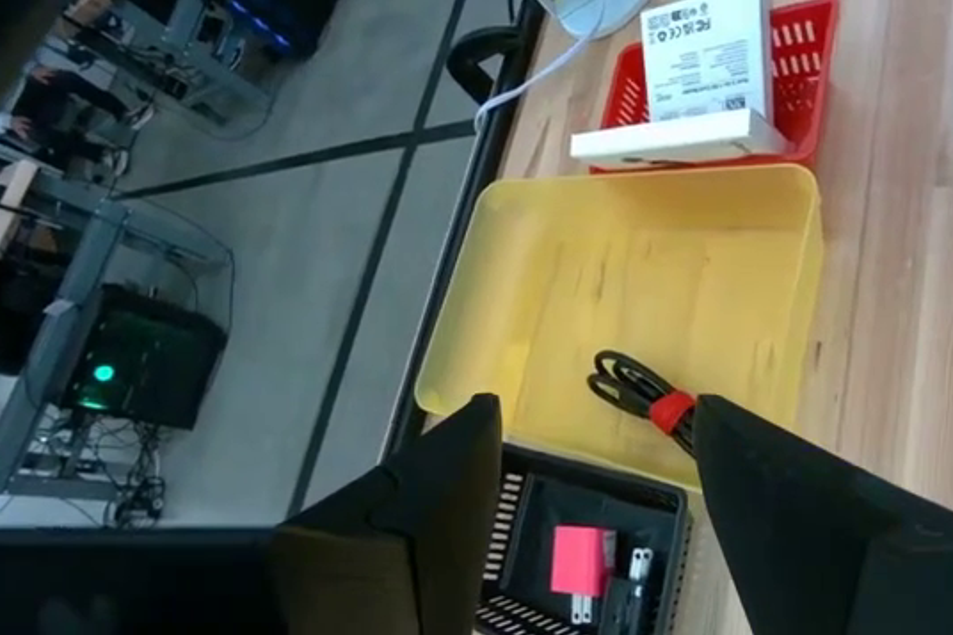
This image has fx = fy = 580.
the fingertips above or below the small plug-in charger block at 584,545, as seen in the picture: above
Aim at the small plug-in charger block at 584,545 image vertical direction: down
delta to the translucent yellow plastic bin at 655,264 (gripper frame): right 0.066 m, down 0.049 m and forward 0.318 m
